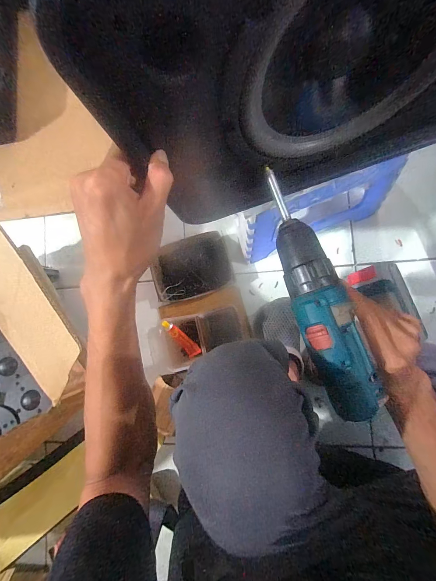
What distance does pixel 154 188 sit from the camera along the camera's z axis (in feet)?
0.684

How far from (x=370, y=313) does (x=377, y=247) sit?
1.462ft

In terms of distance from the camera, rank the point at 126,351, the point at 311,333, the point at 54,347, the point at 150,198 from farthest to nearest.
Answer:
the point at 54,347 > the point at 126,351 > the point at 311,333 > the point at 150,198

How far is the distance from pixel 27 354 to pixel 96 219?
0.401 metres

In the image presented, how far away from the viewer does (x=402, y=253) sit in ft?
1.986

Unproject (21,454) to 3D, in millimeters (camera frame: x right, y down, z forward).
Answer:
(-384, 321, 520)

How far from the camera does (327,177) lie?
1.115 ft

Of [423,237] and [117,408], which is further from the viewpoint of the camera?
[423,237]

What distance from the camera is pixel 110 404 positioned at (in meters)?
0.268

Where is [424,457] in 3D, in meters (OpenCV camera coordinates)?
(0.217, 0.176, 0.279)

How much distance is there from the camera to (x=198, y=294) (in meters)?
0.658

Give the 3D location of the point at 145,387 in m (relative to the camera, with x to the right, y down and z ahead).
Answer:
(-0.082, 0.110, 0.300)

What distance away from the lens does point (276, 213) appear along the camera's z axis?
441mm

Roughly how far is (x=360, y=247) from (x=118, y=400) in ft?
1.946

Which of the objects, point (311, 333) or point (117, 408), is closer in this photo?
point (311, 333)

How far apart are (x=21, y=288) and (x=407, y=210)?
0.796m

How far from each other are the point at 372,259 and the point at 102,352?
0.601m

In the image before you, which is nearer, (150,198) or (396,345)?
(150,198)

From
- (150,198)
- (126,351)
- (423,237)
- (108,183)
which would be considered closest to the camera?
(108,183)

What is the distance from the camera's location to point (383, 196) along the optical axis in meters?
0.531

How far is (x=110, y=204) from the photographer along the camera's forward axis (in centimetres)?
19.3

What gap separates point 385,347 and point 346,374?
0.050m

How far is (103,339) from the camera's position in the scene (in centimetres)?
24.8
